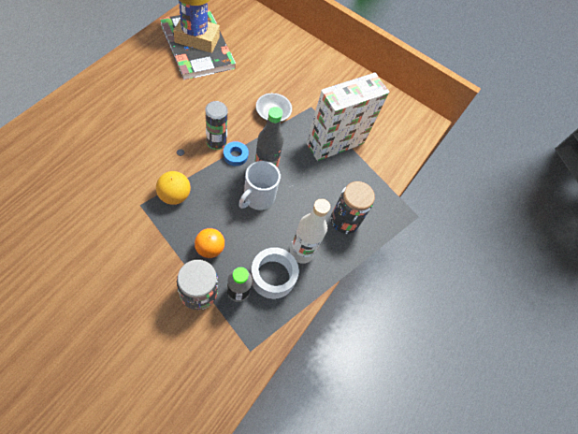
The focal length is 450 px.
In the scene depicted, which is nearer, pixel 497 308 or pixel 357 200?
pixel 357 200

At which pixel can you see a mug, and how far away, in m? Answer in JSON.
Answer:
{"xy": [261, 179], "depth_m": 1.113}

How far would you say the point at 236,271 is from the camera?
901 millimetres

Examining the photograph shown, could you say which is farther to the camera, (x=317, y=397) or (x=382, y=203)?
(x=317, y=397)

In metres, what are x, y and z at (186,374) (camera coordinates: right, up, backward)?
(-0.208, -0.320, -0.905)

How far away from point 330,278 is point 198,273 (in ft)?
1.032

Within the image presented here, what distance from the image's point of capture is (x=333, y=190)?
115.4 cm

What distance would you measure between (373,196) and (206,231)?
0.381 meters

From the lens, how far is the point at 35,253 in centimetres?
97.2

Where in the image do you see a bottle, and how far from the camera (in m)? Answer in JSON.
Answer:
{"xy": [310, 233], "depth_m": 0.918}

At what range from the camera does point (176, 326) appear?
945 mm

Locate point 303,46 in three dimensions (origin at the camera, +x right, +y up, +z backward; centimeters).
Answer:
(4.5, 52.4, -137.5)

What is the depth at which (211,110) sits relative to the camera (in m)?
1.047

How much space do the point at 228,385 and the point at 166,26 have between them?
1006 mm

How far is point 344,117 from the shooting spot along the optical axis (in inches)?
41.55

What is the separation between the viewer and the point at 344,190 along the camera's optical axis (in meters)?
1.004

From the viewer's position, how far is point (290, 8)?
1.379 meters

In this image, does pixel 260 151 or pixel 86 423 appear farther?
pixel 260 151

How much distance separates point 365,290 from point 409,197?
55.9cm
